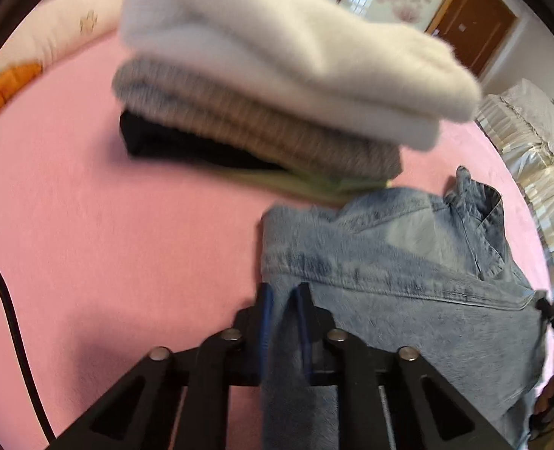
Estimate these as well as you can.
distant one of the surface at (249, 351), the surface at (212, 135)	surface at (212, 135)
nearer the camera, the surface at (396, 67) or the surface at (407, 292)	surface at (396, 67)
more remote of the surface at (181, 349) and the surface at (268, 213)	surface at (268, 213)
distance camera to the surface at (338, 281) (mm)	136
distance the surface at (338, 281) to the surface at (268, 213) (mm)	65
